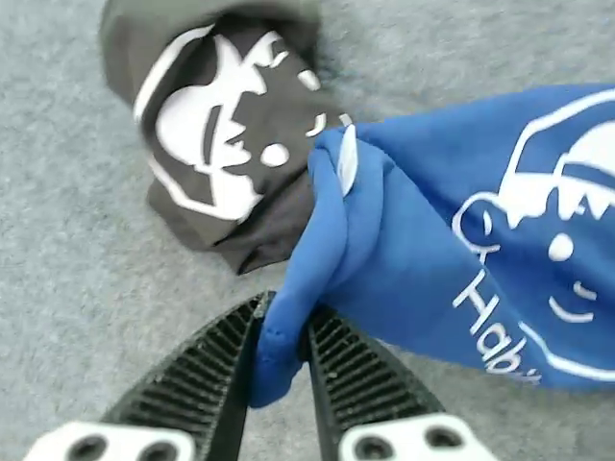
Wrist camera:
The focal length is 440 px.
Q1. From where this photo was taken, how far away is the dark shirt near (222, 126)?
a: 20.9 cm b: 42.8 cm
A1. a

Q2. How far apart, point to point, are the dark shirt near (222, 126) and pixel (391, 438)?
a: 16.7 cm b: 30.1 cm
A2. a

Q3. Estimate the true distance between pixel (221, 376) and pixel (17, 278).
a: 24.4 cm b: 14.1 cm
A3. a

